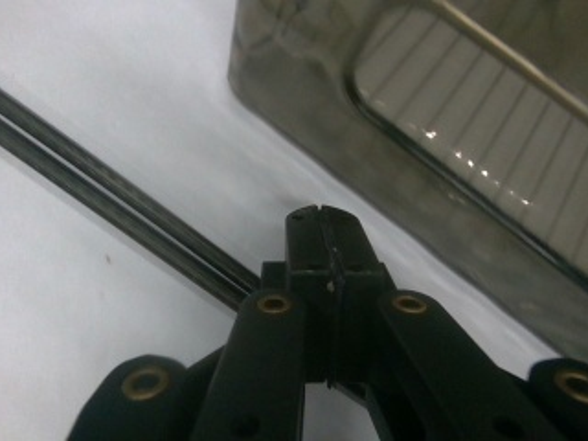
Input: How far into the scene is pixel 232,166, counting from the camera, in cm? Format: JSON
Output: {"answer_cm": 11.7}
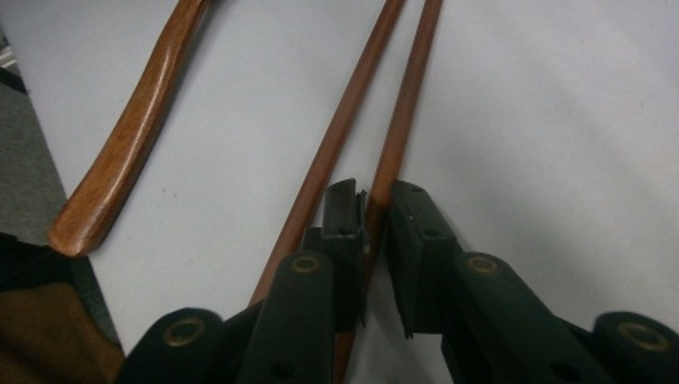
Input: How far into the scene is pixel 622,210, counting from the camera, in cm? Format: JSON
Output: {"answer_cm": 10.6}
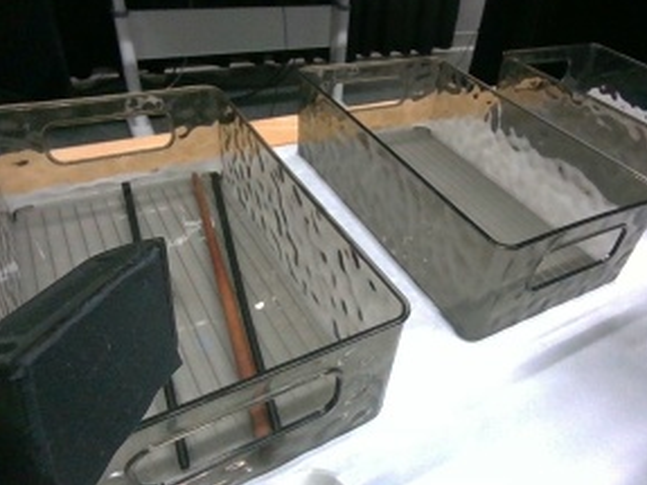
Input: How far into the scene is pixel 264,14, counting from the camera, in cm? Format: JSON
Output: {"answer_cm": 166.4}
